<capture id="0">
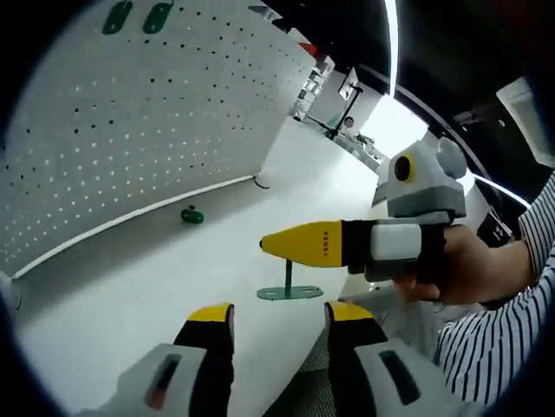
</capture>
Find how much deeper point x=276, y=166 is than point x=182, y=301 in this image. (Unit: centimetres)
43.2 centimetres
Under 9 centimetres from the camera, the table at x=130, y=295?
No
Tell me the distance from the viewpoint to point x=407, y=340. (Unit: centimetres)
17.2 centimetres
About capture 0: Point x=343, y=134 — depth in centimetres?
311.3 centimetres
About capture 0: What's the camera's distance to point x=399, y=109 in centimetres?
382.5 centimetres
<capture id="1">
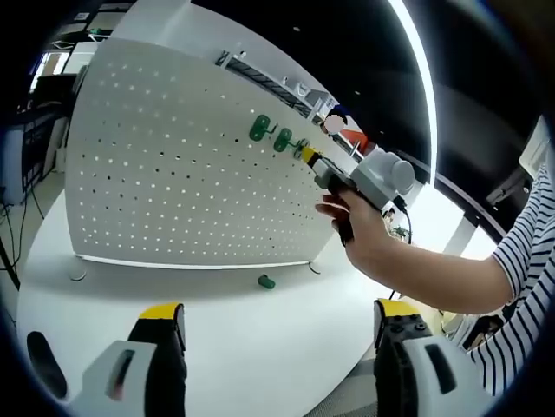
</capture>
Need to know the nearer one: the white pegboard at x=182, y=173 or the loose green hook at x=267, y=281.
The white pegboard
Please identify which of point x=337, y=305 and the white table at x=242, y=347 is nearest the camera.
The white table at x=242, y=347
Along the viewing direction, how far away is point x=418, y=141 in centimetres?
289.5 centimetres
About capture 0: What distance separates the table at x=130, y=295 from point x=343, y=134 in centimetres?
369.3 centimetres
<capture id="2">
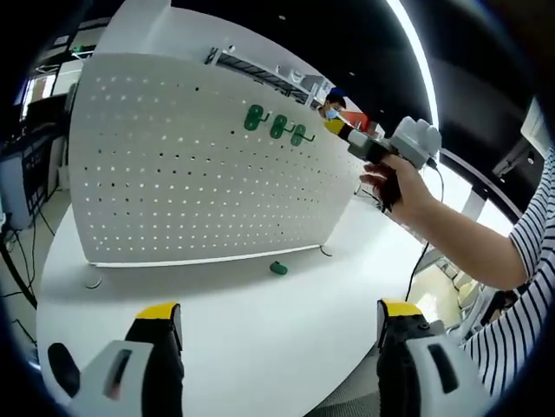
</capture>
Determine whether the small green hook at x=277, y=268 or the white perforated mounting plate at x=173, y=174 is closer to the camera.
The white perforated mounting plate
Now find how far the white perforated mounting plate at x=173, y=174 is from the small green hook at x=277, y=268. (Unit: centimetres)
32.1 centimetres
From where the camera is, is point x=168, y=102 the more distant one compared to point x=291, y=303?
No
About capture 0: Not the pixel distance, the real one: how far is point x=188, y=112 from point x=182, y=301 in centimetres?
27.4 centimetres
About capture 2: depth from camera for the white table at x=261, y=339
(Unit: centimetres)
27.5 centimetres
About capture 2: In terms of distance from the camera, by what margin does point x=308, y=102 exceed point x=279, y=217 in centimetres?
192.8 centimetres
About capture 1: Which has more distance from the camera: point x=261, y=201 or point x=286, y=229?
Point x=286, y=229
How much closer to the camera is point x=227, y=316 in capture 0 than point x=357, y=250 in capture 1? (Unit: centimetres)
14.3 centimetres
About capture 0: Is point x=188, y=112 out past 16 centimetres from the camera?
Yes
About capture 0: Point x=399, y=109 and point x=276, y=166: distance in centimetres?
567.0 centimetres
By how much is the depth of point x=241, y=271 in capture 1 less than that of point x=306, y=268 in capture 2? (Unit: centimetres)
6.9 centimetres
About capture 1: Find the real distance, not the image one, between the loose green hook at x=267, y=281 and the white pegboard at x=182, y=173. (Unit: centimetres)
31.1 centimetres
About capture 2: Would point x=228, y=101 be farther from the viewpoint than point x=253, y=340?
No
